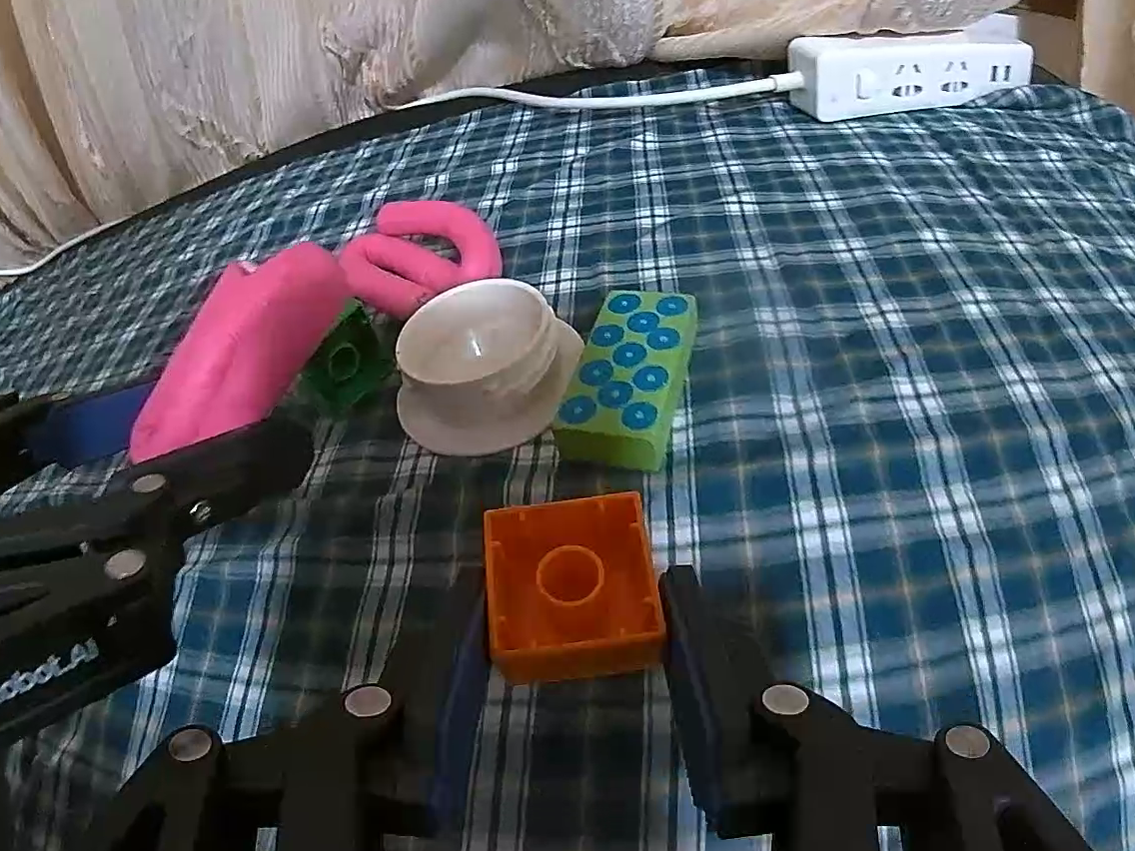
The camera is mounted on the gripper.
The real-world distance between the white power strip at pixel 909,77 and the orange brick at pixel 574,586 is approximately 34.2 cm.
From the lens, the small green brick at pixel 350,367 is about 20.3 cm away.
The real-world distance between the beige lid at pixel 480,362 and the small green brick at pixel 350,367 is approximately 5.6 cm.
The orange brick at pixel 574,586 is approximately 3.1 cm in width.
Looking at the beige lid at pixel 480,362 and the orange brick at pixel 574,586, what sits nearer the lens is the orange brick.
